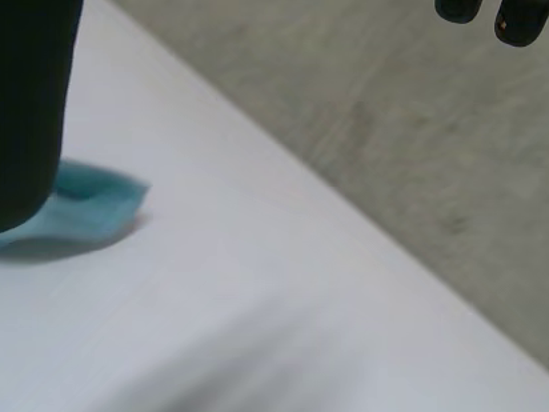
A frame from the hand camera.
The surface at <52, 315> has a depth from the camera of 15.3 in.
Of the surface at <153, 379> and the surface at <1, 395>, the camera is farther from the surface at <153, 379>.
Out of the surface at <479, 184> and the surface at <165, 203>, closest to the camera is the surface at <165, 203>.
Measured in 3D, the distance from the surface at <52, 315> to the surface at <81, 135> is 9.3 in.
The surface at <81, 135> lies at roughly 22.1 in from the camera.
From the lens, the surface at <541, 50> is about 22.4 in away.
